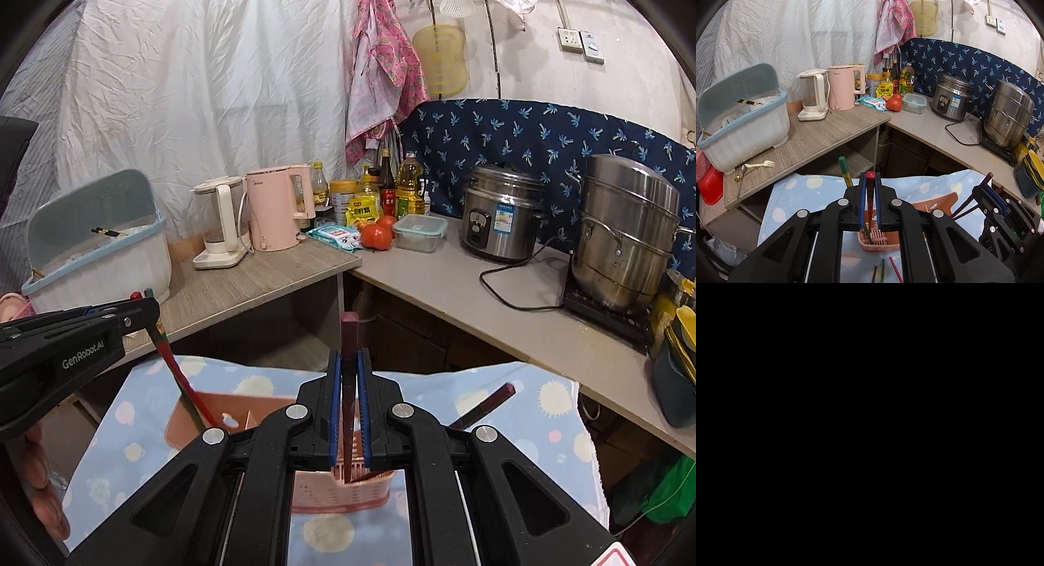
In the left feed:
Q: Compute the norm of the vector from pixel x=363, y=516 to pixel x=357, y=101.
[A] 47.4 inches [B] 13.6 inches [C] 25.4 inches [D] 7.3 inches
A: [A] 47.4 inches
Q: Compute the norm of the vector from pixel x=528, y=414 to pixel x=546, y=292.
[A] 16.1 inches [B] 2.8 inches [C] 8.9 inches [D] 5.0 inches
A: [A] 16.1 inches
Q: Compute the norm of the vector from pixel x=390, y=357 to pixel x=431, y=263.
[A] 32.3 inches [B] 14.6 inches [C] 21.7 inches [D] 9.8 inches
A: [B] 14.6 inches
